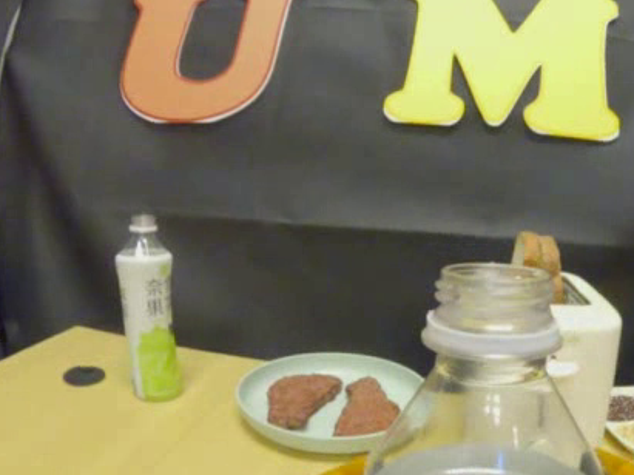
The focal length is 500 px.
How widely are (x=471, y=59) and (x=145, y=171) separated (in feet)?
1.670

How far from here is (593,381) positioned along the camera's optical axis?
12.50 inches

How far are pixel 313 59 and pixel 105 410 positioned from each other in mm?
573

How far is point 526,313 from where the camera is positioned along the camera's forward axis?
0.101 metres

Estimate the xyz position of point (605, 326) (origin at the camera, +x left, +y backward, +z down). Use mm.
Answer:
(-211, -319, 76)

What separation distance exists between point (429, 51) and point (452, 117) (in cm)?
12.0

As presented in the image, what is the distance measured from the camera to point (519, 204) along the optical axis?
0.618 metres

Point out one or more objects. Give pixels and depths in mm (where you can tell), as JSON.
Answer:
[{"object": "small white-capped bottle", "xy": [148, 310], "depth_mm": 486}, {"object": "clear bottle", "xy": [483, 472]}, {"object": "white toaster", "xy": [591, 349], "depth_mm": 317}, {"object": "pale plate", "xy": [256, 403]}]

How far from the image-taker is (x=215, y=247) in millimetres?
707

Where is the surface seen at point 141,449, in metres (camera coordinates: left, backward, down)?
(0.175, -0.387, 0.203)

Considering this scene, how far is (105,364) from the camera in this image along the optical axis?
0.594 metres

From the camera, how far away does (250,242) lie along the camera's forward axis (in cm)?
69.6

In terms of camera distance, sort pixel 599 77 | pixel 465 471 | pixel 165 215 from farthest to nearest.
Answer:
pixel 165 215, pixel 599 77, pixel 465 471

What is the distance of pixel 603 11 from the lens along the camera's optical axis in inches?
22.98

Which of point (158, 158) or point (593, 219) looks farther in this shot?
point (158, 158)

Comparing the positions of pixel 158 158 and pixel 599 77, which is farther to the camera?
pixel 158 158

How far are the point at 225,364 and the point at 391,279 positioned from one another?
256 mm

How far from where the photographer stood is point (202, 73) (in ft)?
2.344
